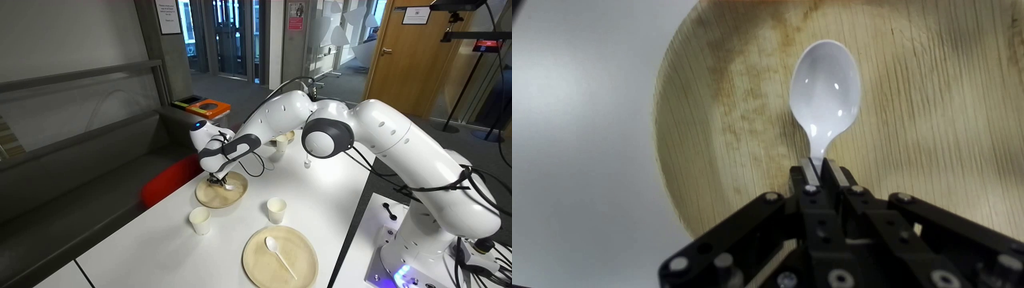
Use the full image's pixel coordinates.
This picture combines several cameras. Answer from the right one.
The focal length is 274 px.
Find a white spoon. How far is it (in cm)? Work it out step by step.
Pixel: (826, 88)
Endpoints: (825, 39), (825, 153)
Size in the image = 153 − 39 = 114 px
Physical size ≈ 6.6 cm
Distance from the camera = focal length × physical size / size in the image = 274 × 6.6 / 114 = 15.9 cm
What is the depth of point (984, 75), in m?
0.158
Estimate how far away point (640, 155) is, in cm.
24.1
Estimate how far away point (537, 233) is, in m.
0.306
